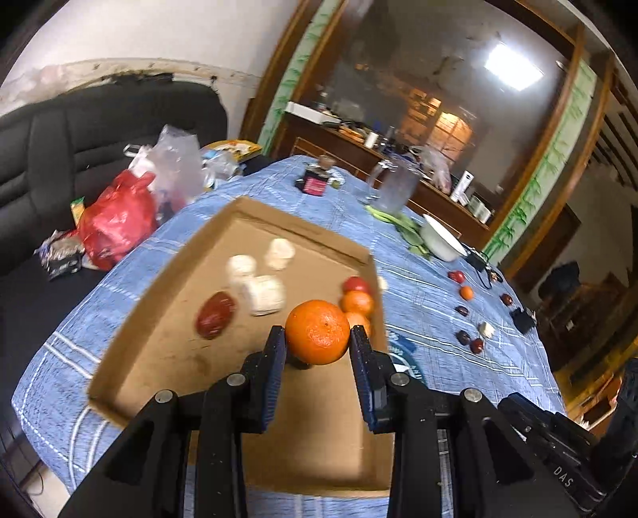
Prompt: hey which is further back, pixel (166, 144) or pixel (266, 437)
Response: pixel (166, 144)

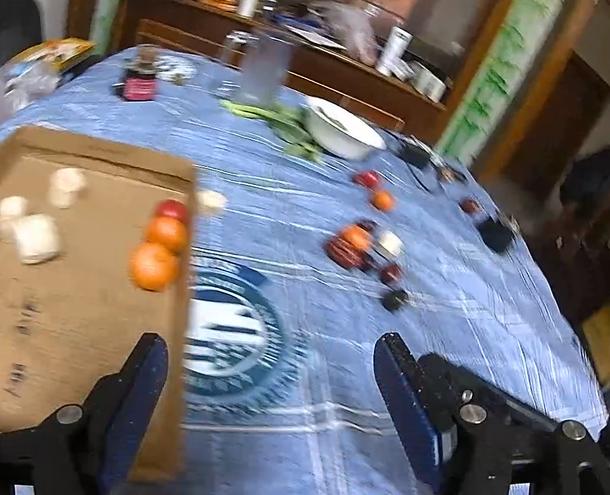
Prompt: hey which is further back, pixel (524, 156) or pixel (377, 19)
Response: pixel (524, 156)

